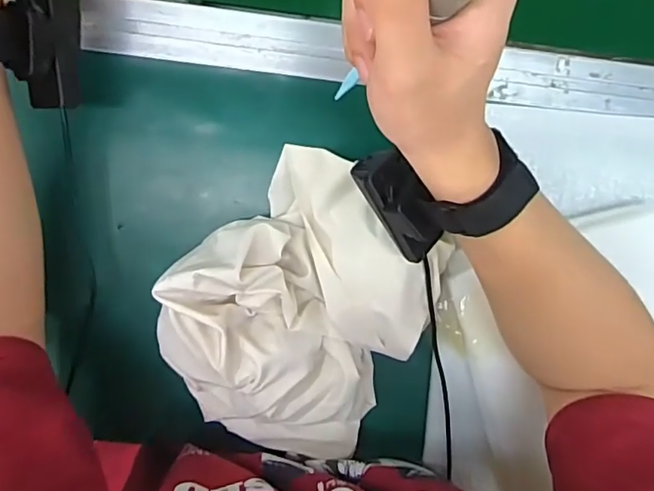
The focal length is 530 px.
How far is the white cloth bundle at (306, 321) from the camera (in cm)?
38.4
